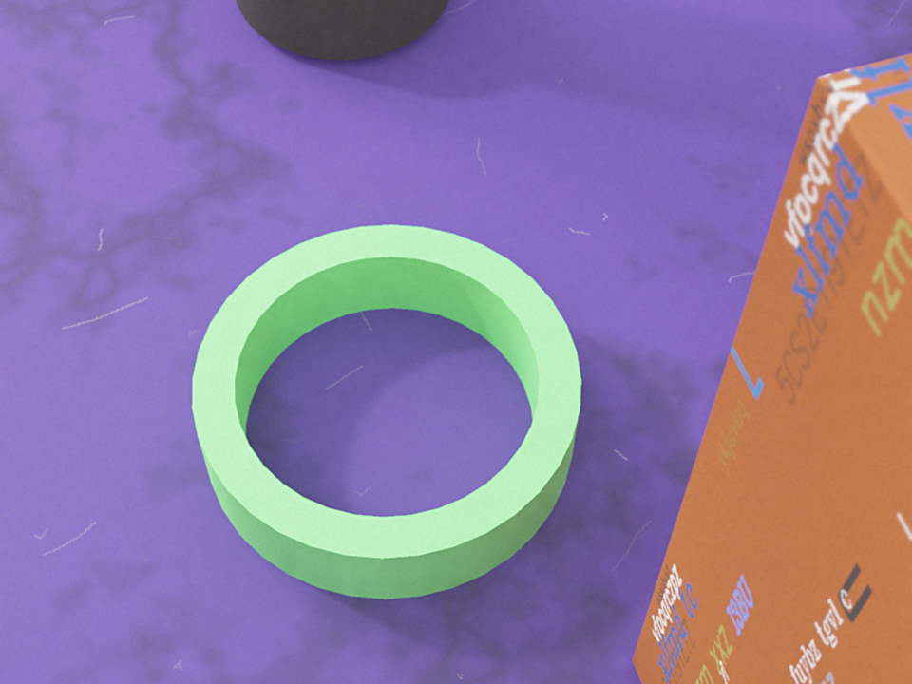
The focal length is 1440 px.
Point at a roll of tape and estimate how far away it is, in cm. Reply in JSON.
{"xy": [356, 286], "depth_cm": 38.8}
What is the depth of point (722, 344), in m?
0.393
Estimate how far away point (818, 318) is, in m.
0.193
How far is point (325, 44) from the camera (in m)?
0.439
